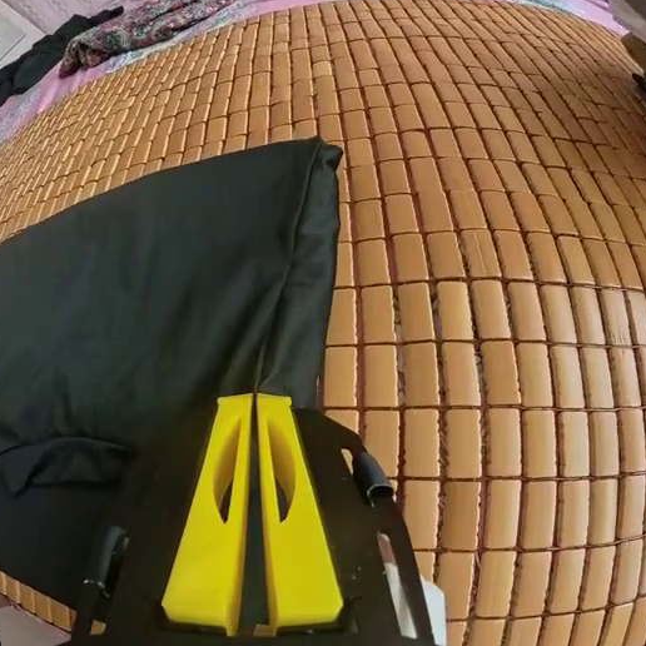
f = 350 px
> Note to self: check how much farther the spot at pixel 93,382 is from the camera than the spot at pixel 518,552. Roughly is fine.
My estimate is 75 mm.
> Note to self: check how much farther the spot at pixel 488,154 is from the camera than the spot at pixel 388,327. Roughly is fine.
My estimate is 53 mm.
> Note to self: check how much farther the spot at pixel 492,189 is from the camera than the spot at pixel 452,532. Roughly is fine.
My estimate is 87 mm.
